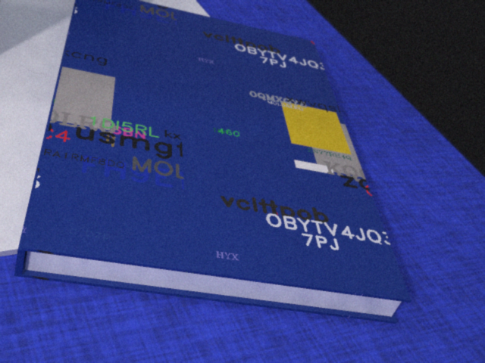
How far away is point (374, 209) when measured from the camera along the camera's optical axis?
24.5 centimetres

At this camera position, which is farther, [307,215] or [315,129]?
[315,129]

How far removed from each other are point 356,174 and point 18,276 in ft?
0.432

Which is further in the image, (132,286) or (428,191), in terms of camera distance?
(428,191)

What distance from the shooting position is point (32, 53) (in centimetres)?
28.0

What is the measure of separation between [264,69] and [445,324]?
13.9 cm

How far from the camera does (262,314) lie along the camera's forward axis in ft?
0.681

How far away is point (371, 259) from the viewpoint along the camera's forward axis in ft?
0.729

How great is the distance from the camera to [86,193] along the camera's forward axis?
0.676 feet

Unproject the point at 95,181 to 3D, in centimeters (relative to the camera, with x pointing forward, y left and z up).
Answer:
(21.2, 4.6, 0.0)

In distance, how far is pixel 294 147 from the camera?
26.1 centimetres

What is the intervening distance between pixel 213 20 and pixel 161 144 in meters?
0.115

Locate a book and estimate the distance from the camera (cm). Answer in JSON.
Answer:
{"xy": [203, 170], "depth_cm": 23.3}

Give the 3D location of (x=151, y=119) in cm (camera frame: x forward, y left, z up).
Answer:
(24.8, 3.3, 2.3)

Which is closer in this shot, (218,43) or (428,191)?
(428,191)

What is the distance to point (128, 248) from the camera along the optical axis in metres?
0.193

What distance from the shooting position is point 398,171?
0.297 m
